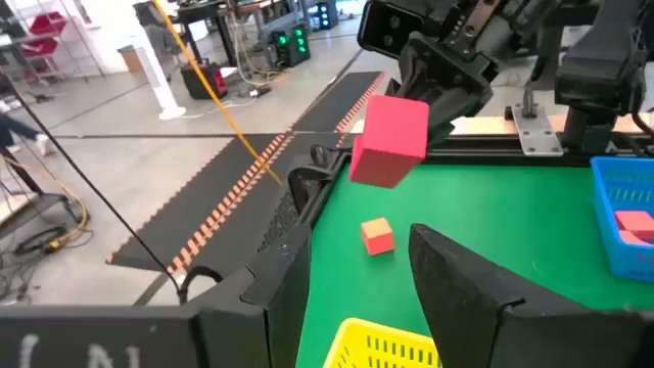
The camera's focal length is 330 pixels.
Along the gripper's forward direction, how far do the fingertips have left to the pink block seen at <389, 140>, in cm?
approx. 5.9 cm

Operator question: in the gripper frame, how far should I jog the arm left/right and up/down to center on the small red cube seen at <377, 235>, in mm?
45 mm right; 130 mm down

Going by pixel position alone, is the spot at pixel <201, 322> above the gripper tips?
no

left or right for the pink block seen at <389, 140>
right

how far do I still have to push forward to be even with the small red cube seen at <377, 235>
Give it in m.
approx. 0.249 m

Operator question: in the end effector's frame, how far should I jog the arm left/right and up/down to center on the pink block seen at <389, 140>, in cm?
1.8 cm right; 2.3 cm up

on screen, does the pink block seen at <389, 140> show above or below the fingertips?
above

